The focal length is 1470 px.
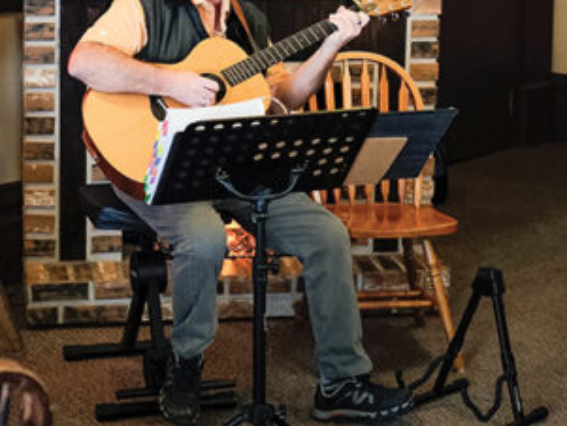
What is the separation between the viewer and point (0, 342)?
4077 mm

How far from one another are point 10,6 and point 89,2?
345mm

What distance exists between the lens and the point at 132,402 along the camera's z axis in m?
3.64

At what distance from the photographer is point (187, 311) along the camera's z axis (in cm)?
353

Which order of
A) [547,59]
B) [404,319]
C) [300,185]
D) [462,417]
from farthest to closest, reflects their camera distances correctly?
[547,59] → [404,319] → [462,417] → [300,185]

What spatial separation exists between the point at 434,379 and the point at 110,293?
39.8 inches

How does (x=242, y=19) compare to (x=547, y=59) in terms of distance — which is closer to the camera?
(x=242, y=19)

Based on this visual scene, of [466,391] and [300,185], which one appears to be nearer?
[300,185]

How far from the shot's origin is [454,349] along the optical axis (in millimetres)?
3622

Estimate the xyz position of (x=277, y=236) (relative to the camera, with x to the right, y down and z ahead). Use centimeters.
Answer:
(-1, 6, 358)

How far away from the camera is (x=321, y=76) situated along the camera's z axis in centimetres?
361

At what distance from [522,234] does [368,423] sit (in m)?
1.89

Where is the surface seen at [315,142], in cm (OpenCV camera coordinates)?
(6, -14, 296)

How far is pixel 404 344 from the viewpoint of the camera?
13.8ft

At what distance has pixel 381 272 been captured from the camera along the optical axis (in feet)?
14.6

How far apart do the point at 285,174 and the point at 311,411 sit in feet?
2.79

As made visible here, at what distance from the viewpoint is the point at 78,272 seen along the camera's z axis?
4337 millimetres

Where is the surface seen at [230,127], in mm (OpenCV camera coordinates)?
(-102, -165, 2823)

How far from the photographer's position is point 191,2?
143 inches

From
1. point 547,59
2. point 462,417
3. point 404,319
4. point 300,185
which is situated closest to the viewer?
point 300,185

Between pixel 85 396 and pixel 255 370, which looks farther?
pixel 85 396

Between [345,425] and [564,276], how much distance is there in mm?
1468

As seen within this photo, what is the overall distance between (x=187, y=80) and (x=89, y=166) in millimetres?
951
